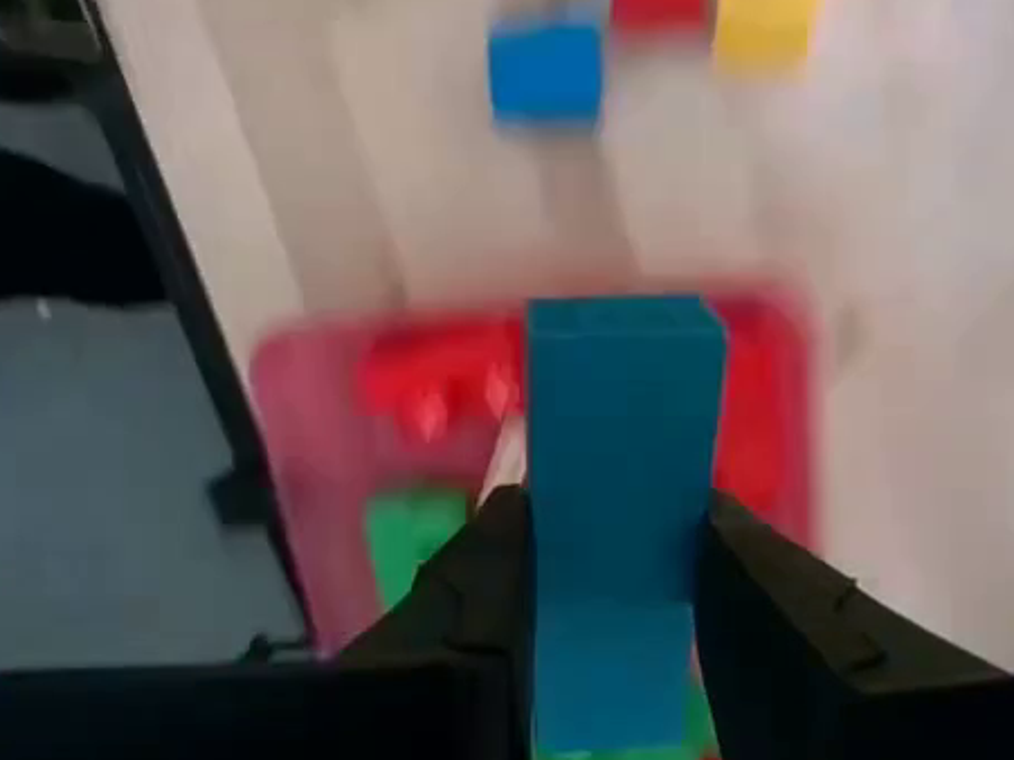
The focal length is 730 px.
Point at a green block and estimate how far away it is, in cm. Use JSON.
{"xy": [412, 516], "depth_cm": 29.9}
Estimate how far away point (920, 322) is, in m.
0.27
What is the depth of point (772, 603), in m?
0.07
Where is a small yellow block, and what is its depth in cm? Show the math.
Location: (758, 25)
Edge pixels: (716, 29), (810, 29)
Apparent span = 810 − 716 = 94 px
Real span ≈ 3.0 cm
Distance from the camera = focal length × real span / apparent span = 730 × 3.0 / 94 = 23.3 cm
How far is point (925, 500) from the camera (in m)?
0.28
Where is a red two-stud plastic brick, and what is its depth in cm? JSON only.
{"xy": [653, 16], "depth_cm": 23.6}
